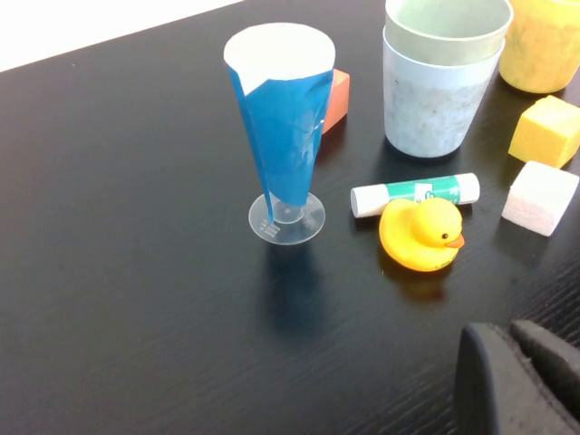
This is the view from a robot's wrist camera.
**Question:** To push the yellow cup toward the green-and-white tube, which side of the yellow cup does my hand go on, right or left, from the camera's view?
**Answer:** Right

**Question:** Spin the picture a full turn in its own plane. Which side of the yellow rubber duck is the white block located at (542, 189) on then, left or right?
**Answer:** Right

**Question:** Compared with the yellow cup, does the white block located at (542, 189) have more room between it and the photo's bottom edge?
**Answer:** No

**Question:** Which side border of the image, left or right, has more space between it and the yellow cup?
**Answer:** Left

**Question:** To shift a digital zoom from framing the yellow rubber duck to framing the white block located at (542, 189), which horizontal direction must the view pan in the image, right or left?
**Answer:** Right

